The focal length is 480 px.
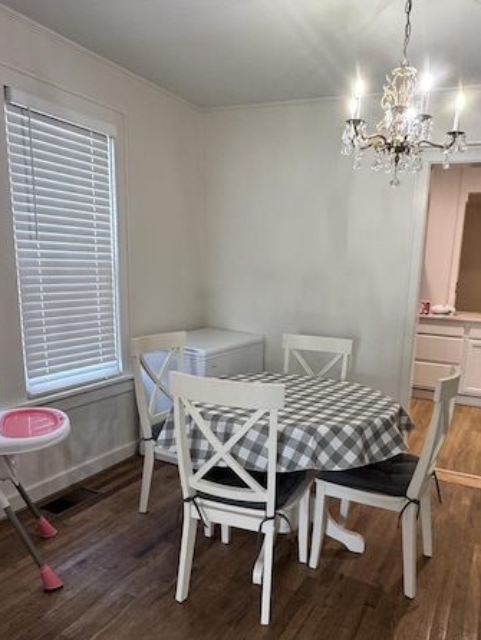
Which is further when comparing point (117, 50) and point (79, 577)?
point (117, 50)

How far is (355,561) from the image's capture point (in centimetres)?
220

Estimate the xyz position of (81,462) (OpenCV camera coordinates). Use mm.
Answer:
(-1005, 949, 3124)

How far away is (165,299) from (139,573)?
2.07 metres

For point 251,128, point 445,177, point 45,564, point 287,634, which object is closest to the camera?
point 287,634

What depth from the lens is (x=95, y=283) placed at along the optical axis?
3.21 m

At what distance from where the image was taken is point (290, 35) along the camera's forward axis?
2.55m

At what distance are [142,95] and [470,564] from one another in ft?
11.4

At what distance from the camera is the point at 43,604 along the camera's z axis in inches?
77.6

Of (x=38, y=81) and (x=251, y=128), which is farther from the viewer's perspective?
(x=251, y=128)

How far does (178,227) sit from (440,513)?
275 cm

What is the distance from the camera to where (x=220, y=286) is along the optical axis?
4.07 meters

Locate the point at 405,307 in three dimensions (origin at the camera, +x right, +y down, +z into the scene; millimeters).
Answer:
(1191, -65, 3298)

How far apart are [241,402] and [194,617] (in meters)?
0.95

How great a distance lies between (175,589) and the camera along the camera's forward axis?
204 centimetres

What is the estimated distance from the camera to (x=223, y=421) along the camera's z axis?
2.02m

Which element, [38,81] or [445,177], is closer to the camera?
[38,81]

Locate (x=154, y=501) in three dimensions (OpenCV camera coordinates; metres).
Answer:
(-0.50, 1.12, 2.85)

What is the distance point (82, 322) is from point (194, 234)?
1275mm

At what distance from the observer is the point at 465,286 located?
6.26m

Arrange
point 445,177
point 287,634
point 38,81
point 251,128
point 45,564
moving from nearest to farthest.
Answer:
point 287,634, point 45,564, point 38,81, point 251,128, point 445,177

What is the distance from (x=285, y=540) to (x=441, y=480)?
1347mm

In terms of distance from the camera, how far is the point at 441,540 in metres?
2.38
